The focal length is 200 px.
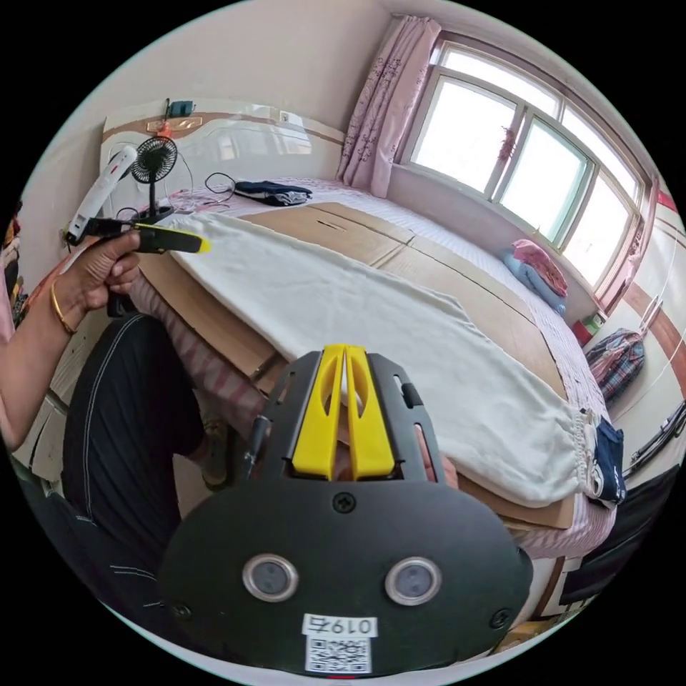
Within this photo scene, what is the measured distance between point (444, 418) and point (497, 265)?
2.32m

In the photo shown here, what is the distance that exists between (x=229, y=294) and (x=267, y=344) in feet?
0.48

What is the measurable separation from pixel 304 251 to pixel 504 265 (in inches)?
104.72

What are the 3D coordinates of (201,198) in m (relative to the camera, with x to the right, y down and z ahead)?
(-0.891, -0.966, 0.874)

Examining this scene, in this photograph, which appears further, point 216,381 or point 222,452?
point 222,452

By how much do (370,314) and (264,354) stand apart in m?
0.25

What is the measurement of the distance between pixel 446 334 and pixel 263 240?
632 millimetres

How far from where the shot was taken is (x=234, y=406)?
1.058 feet

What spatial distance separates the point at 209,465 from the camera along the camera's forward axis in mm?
686

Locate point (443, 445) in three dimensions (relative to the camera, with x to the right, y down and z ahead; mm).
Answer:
(164, 153, 278)

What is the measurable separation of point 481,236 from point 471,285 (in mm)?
2182

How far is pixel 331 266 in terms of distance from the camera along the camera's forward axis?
53.4cm

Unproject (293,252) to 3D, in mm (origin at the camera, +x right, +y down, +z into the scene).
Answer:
(-141, -284, 540)

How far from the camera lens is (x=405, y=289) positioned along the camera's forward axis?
55.8 cm

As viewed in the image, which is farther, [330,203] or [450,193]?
[450,193]

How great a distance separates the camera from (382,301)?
1.602ft

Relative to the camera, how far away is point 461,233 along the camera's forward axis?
223.6 cm

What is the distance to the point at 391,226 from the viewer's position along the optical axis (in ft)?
3.84

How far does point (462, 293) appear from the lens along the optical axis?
75.3 cm

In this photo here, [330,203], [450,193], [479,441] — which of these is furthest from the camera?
[450,193]

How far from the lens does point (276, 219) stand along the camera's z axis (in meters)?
0.81

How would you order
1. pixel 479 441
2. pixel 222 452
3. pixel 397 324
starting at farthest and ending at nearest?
pixel 222 452
pixel 397 324
pixel 479 441

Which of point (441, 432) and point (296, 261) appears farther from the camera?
point (296, 261)
